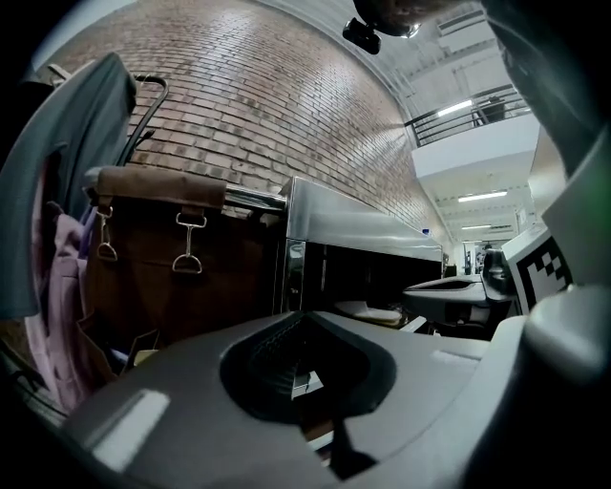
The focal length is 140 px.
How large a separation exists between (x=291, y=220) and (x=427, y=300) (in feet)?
0.574

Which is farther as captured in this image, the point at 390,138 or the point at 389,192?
the point at 390,138

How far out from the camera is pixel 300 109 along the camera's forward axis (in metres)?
0.736

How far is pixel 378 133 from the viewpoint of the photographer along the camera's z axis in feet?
4.413

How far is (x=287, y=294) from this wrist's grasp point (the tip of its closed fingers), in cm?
5.3

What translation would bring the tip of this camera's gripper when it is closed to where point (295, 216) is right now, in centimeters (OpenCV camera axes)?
(-2.0, -8.3, 5.3)

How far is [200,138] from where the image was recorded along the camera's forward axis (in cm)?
44.7

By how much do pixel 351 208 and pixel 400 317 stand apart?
0.450m

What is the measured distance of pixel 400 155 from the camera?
1683mm

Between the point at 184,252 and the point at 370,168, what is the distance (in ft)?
4.572

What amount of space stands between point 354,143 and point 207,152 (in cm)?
108.6

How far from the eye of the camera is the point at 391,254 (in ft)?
0.887

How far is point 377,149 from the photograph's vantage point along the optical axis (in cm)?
125.8

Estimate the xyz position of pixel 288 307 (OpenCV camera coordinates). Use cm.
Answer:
(-1.9, 7.4, 15.4)

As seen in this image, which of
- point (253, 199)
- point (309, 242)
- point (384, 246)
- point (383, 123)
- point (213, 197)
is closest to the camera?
point (213, 197)

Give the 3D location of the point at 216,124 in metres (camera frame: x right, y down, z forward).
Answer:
(-0.402, -0.529, 0.476)

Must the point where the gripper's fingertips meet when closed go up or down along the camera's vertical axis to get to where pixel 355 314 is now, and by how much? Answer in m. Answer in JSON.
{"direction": "down", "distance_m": 0.209}

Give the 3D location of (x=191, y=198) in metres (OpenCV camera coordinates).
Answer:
(-0.109, -0.042, 0.113)

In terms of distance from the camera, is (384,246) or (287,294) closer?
(287,294)

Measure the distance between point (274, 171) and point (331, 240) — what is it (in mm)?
590

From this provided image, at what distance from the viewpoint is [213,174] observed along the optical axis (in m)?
0.487

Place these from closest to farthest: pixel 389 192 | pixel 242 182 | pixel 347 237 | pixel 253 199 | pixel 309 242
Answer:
pixel 253 199, pixel 309 242, pixel 347 237, pixel 242 182, pixel 389 192

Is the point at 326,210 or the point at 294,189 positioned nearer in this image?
the point at 294,189

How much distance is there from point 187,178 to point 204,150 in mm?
559

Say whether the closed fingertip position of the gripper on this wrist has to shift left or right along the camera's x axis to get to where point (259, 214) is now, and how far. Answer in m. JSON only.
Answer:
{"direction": "left", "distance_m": 0.070}

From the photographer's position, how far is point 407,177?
5.652 ft

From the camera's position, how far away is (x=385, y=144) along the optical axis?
1.402 meters
